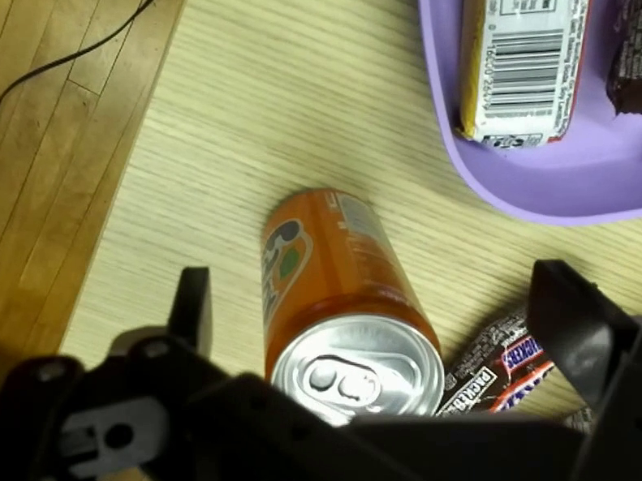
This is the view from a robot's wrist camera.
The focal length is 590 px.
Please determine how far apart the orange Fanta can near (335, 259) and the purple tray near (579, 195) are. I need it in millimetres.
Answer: ~124 millimeters
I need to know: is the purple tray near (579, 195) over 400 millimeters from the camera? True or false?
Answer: false
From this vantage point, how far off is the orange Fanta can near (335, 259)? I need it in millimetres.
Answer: ~204 millimeters
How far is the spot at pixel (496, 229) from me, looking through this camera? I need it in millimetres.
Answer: ~288 millimeters
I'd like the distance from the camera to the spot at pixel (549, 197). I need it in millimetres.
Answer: ~263 millimeters
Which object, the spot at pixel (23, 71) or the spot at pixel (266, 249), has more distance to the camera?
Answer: the spot at pixel (23, 71)
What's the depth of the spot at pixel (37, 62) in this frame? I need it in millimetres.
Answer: ~909 millimeters
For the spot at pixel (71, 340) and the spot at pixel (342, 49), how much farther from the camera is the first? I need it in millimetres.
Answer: ~47 millimeters
